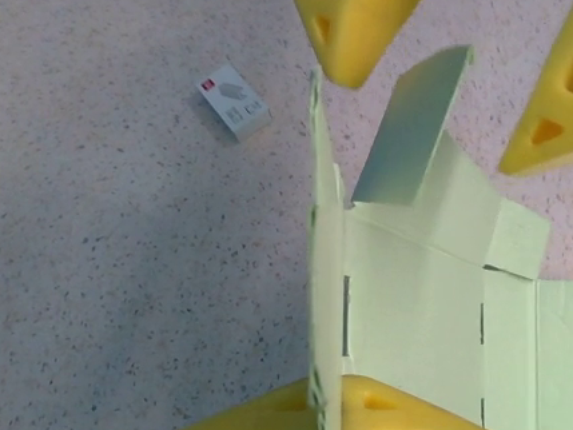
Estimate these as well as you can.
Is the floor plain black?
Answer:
No, it's pale and speckled.
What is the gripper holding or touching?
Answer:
Its yellow fingers seem to be touching a pale, opened-out piece of folded card.
Could you estimate how far the spot at (67,266) is from the camera? Round it. Spell it out.
Answer:
Thirty-six centimetres
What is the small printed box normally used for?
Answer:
Packaging a small product
Looking at this photo, what's the depth of the spot near (233,103)? Round it. Spell it out.
Answer:
Thirty-seven centimetres
Please estimate how far the spot near (233,103) lies from the spot at (250,16). Round it. Spell it out.
Answer:
Ten centimetres
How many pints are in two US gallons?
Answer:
There are 16 US pints in two US gallons.
What is the distance between the camera and the spot at (270,50)? Round it. Spell it out.
Answer:
Forty-one centimetres
